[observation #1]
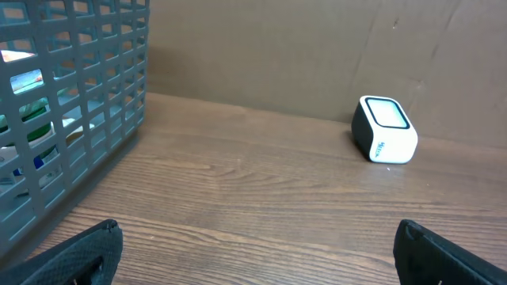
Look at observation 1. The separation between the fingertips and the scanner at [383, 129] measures 44.0 cm.
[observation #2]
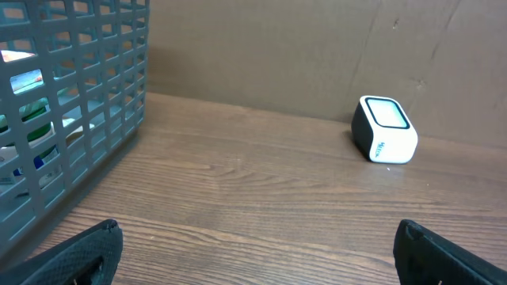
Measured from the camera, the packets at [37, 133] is 21.5 cm away.
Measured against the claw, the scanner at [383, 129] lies right.
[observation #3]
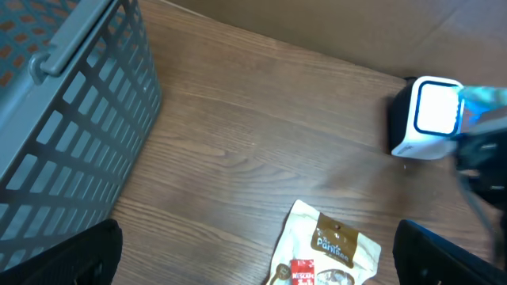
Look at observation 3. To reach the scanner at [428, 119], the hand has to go right.
